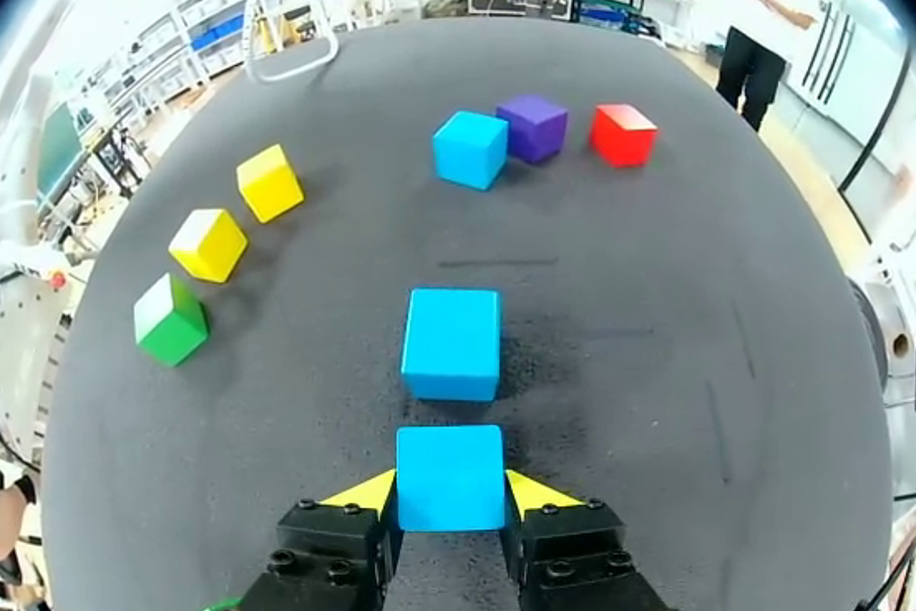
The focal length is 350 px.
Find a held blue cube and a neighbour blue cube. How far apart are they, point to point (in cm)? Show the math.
Held blue cube: at (452, 475), depth: about 9.4 cm
Neighbour blue cube: at (452, 341), depth: about 10.8 cm
Offset across the image: about 3.8 cm
Depth offset = 10.8 - 9.4 = 1.4 cm
Total distance = sqrt(offset across the image^2 + depth offset^2) = sqrt(3.8^2 + 1.4^2) = 4.0 cm
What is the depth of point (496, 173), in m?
0.177
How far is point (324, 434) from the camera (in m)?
0.126
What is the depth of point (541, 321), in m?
0.143
